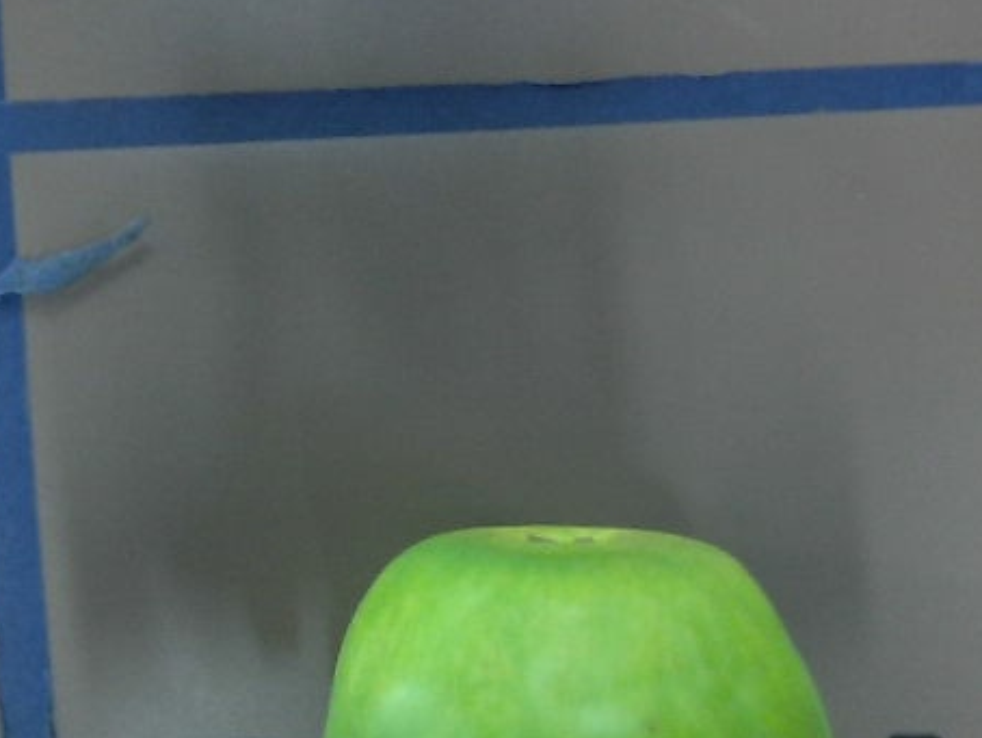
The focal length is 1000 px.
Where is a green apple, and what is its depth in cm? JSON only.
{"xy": [578, 728], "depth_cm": 14.5}
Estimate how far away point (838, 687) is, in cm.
21.2
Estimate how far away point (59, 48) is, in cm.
19.1
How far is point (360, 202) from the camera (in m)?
0.200
